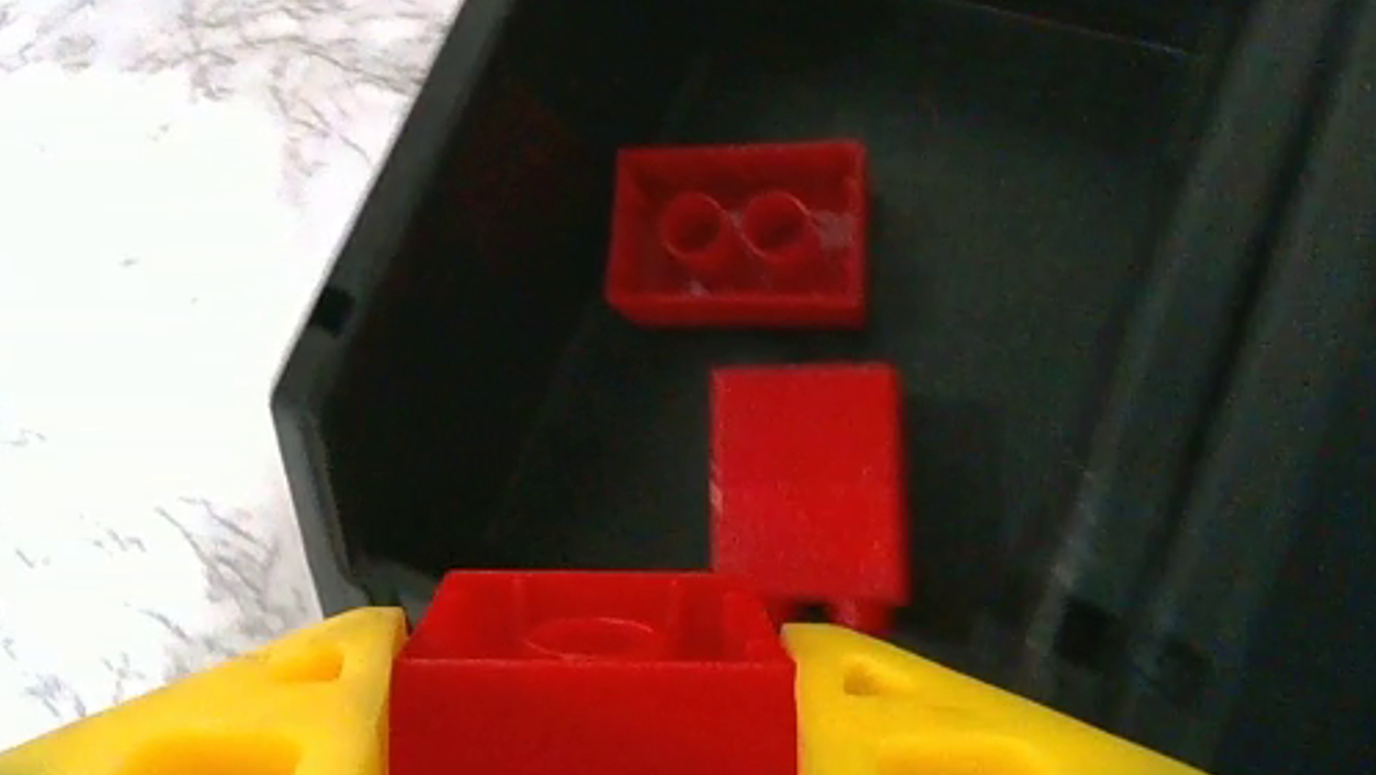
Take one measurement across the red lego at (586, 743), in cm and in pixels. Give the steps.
Real size ≈ 2.6 cm
Edges: (390, 743), (795, 743)
Size in the image = 795 - 390 = 405 px
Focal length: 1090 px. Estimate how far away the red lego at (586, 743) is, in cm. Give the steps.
Depth = focal length × real size / size in the image = 1090 × 2.6 / 405 = 7.0 cm
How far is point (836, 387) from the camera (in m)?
0.18
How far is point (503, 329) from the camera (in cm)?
20.7
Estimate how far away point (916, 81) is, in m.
0.23
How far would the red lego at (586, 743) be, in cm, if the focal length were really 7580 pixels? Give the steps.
Depth = focal length × real size / size in the image = 7580 × 2.6 / 405 = 48.7 cm
